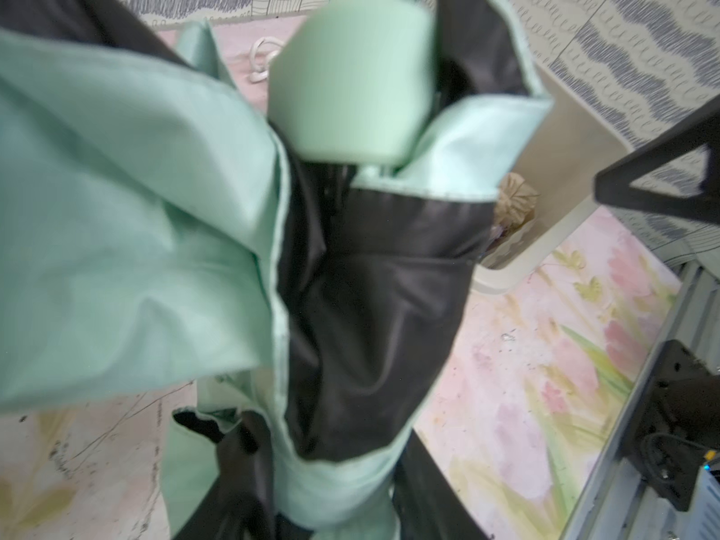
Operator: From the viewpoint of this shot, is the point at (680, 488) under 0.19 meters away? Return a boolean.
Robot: False
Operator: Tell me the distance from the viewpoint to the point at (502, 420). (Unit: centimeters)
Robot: Approximately 32.5 centimeters.
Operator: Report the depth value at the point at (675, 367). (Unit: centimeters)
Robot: Approximately 43.0 centimeters.
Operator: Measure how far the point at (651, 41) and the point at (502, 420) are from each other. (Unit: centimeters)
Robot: Approximately 57.0 centimeters.
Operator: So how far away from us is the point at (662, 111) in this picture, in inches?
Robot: Approximately 20.5 inches.
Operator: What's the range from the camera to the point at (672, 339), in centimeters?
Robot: Approximately 46.4 centimeters.
